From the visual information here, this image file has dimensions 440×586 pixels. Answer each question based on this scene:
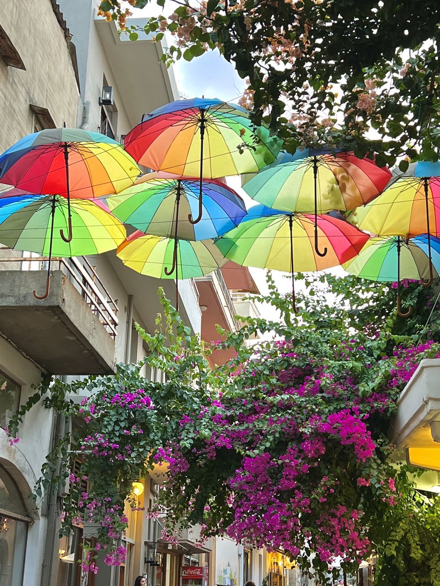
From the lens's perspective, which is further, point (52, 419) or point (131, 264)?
point (52, 419)

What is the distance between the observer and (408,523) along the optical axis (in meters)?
9.82

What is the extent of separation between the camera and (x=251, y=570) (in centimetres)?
3706

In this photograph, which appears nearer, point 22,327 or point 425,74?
point 425,74

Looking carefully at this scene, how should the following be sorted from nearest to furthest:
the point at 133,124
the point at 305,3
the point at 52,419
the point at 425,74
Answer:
1. the point at 305,3
2. the point at 425,74
3. the point at 52,419
4. the point at 133,124

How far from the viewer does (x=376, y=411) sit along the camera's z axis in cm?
1045

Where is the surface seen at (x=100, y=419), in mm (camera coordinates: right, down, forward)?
(-1843, 1949, 11102)

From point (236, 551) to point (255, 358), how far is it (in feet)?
75.7

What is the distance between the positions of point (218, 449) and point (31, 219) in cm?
497

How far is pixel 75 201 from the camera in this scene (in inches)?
320

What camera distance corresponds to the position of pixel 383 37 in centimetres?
454

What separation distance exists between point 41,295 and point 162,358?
225 inches

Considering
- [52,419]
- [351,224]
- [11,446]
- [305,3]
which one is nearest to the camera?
[305,3]

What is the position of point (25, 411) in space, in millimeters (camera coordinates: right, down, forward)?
(-2724, 1669, 10094)

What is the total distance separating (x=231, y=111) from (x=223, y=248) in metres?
2.38

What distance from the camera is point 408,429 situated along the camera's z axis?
8.69 metres

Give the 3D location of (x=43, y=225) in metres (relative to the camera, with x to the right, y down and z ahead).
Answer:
(-2.08, -0.80, 8.46)

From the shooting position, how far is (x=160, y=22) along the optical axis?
5996 mm

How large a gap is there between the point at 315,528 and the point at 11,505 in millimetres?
4201

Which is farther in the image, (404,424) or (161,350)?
(161,350)

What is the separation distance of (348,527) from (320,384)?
2016 millimetres

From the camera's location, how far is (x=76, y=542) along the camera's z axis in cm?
1288

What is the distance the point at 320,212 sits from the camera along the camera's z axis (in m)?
7.29
